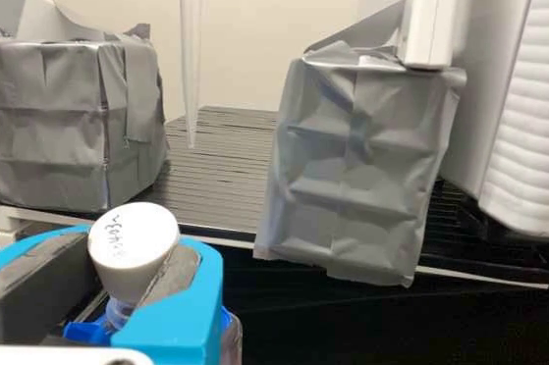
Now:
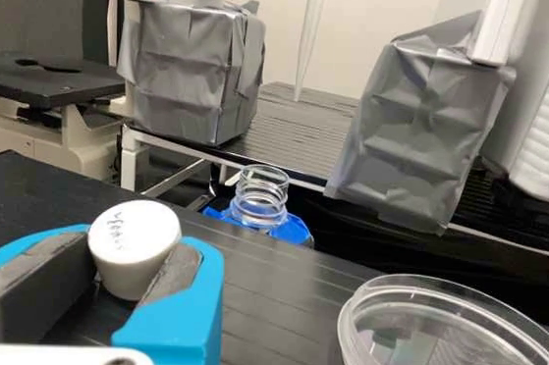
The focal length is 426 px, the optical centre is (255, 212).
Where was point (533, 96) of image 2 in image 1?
[492, 100]
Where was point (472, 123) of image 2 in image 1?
[421, 145]
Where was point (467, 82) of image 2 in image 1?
[405, 95]
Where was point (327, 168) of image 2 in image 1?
[258, 215]
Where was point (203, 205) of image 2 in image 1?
hidden
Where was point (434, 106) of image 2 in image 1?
[368, 130]
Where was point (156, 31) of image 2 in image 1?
[3, 80]
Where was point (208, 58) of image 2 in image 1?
[76, 104]
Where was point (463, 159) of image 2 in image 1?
[417, 192]
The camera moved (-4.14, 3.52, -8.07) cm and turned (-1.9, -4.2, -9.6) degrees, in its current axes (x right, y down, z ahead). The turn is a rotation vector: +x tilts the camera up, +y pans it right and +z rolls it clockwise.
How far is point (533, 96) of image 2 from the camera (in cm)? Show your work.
In image 1: (492, 100)
Lens distortion: too large to triangulate
Estimated depth ≈ 29.8 cm
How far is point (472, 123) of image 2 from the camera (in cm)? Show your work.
In image 1: (421, 145)
Lens distortion: small
With the camera's turn undone = (421, 145) rotated by (1.9, 4.2, 9.6) degrees = (469, 161)
Disparity in y = 161 - 123 = 38 px
Pixels from centre = 161 - 212 = -51 px
Depth = (focal length * move down - pixels from centre * move ahead) / disparity = (426 * 3.52 - (-51) * (-8.07)) / 38 = (1499.52 - 411.57) / 38 = 1087.95 / 38 = 28.6 cm
